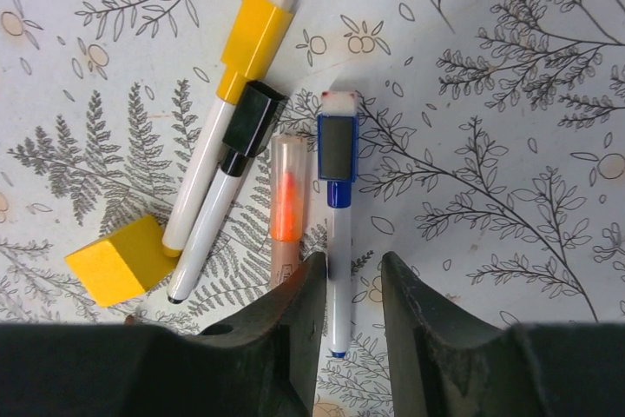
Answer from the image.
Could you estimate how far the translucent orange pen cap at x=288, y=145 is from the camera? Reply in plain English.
It's about 127 millimeters away.
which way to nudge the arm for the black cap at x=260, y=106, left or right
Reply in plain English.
Left, no doubt.
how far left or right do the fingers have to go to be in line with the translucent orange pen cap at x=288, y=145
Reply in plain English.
22 millimeters to the left, more or less.
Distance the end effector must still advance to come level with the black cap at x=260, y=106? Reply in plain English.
Around 25 millimeters to go.
